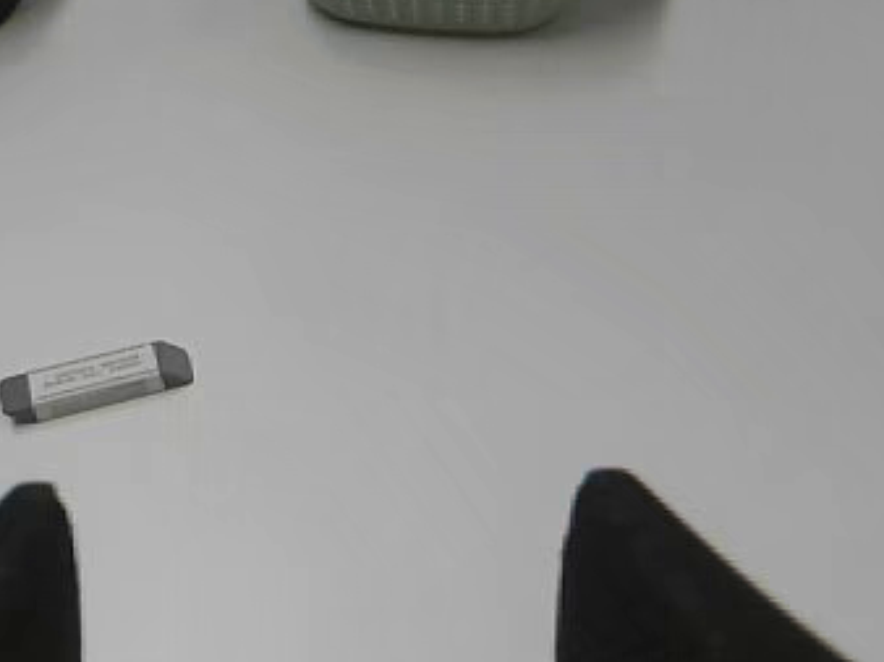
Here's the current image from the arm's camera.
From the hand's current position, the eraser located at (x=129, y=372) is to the left.
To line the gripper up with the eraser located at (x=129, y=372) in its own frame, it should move 61 mm left and 126 mm down.
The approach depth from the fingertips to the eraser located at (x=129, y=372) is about 288 mm.
